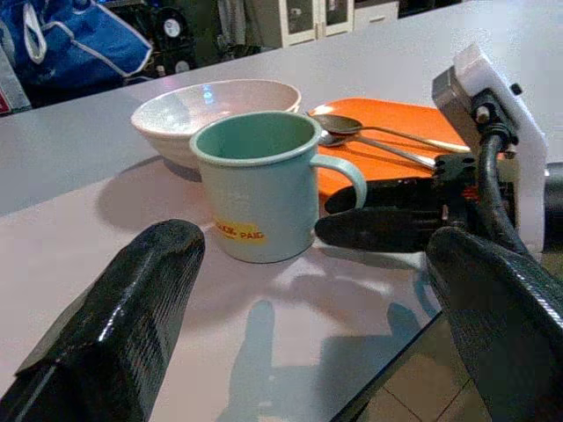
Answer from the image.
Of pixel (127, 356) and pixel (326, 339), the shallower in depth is pixel (127, 356).
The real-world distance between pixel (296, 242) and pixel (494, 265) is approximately 167 millimeters.
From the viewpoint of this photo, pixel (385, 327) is 192 millimeters away.
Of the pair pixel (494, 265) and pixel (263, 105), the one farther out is pixel (263, 105).
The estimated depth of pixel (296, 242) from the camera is 234 millimeters.
